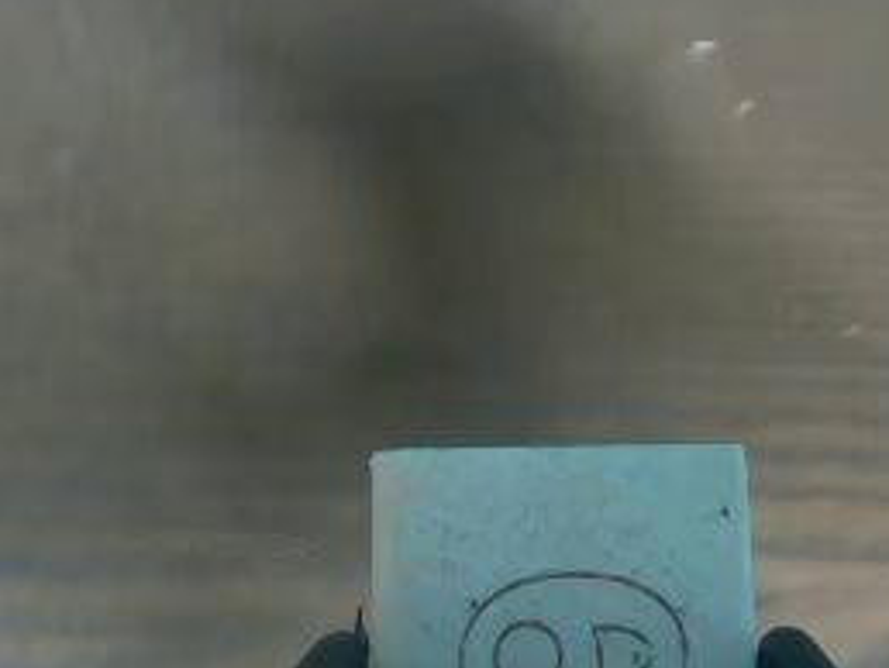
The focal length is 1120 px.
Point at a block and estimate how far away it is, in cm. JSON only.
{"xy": [559, 628], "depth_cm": 8.5}
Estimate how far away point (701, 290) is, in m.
0.248
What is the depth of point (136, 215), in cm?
22.6
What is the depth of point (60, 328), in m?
0.216
